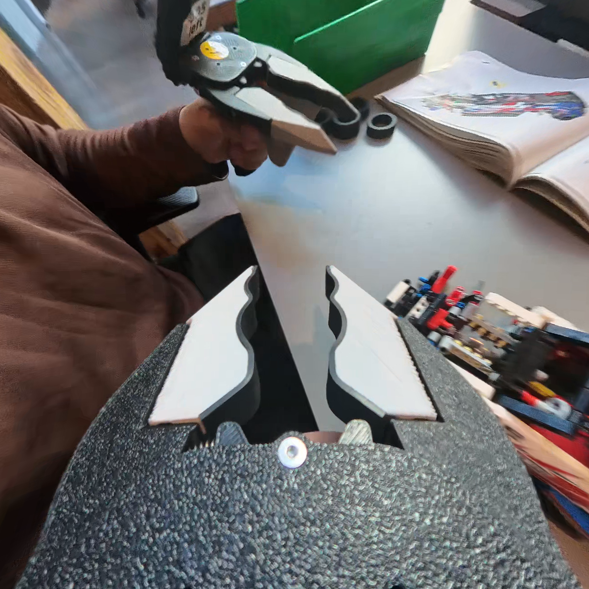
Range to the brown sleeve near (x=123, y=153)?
roughly 31.9 centimeters
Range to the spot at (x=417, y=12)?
roughly 38.0 centimeters
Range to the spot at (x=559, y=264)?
roughly 25.3 centimeters
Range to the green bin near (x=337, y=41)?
roughly 35.6 centimeters
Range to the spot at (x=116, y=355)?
roughly 22.9 centimeters
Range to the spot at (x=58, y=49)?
roughly 293.8 centimeters
